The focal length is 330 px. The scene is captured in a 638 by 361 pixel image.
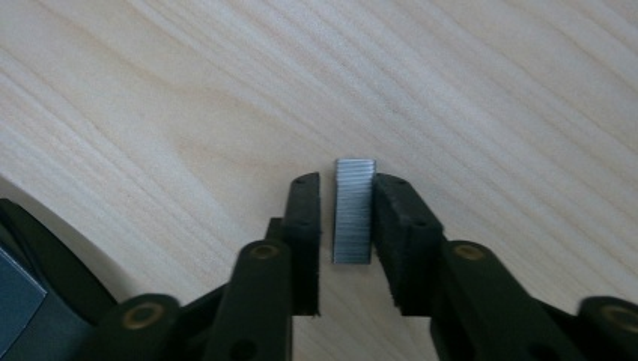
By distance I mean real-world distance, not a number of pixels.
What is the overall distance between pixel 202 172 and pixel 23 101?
6.7cm

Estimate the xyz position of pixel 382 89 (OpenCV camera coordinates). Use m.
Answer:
(0.023, -0.032, 0.116)

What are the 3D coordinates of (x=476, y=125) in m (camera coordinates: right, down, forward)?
(0.056, -0.020, 0.117)

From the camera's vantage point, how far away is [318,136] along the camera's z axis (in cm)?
11.6

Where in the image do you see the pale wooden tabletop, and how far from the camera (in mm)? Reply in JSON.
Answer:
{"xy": [187, 97], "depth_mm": 115}

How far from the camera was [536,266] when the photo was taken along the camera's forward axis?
11.9 cm

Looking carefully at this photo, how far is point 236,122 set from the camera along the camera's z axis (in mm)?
115

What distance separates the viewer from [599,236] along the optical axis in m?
0.119

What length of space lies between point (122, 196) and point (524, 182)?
0.472ft

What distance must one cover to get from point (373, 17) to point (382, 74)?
0.020 m

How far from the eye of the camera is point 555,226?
4.66 inches

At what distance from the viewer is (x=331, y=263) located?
117 mm

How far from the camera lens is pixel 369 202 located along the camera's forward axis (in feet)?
0.304

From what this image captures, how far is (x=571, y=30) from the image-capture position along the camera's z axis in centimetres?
11.6

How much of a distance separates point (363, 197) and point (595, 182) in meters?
0.092
